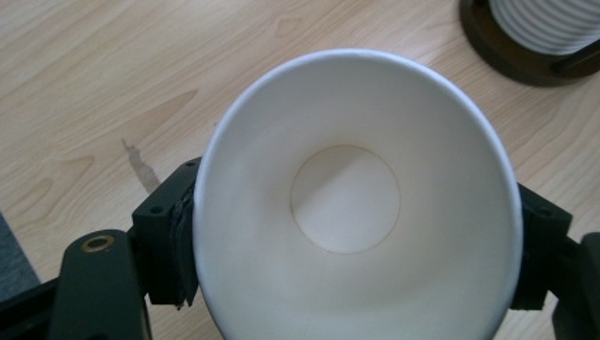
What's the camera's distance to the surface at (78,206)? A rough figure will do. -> 17 cm
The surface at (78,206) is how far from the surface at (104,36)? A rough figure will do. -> 11 cm
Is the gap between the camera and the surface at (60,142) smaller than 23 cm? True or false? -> true
